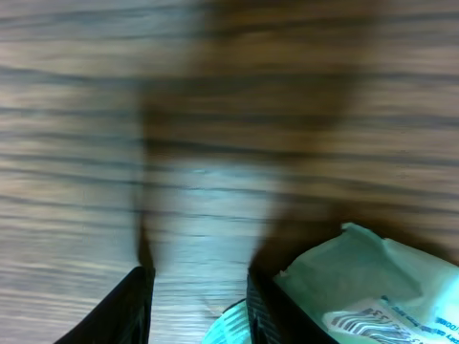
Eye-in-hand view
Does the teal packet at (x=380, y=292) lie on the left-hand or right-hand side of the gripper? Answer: right
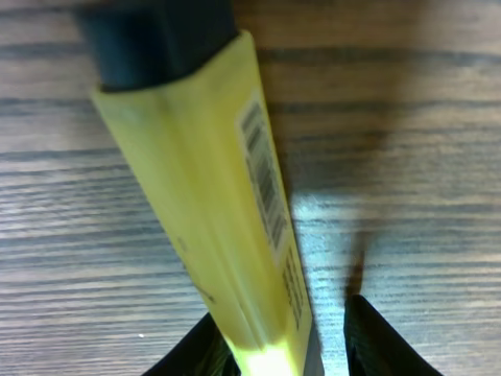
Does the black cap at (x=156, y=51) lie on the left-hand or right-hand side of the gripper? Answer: left
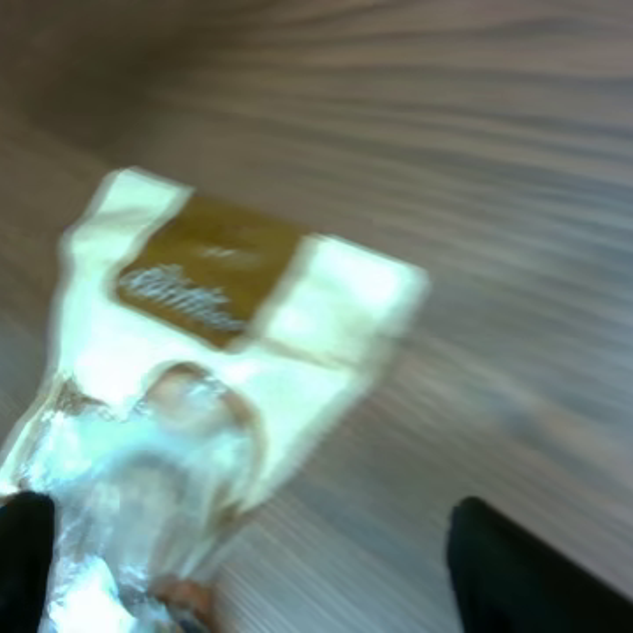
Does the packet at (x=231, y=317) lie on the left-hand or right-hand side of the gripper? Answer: left
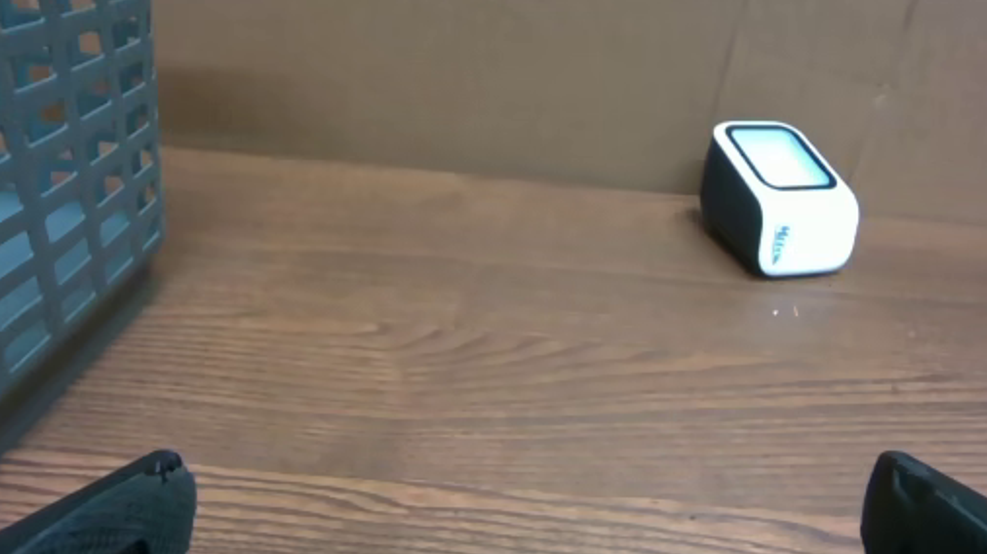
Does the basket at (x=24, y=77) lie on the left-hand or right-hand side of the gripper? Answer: left
